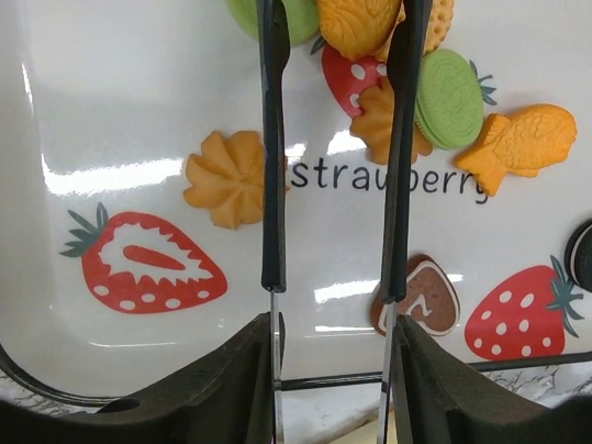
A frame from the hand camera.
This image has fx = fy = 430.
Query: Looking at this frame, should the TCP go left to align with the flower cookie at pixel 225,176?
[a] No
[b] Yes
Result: [b]
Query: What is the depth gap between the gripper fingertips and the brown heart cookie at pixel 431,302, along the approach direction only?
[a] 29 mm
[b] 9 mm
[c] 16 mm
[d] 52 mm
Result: [d]
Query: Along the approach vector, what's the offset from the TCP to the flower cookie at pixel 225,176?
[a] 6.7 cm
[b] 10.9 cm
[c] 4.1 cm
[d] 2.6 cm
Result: [a]
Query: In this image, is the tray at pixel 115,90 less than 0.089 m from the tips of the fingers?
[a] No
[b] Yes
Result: [a]
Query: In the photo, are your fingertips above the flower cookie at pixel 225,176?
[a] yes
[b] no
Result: [b]
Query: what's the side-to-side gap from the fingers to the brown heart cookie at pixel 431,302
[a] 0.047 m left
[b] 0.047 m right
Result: [b]
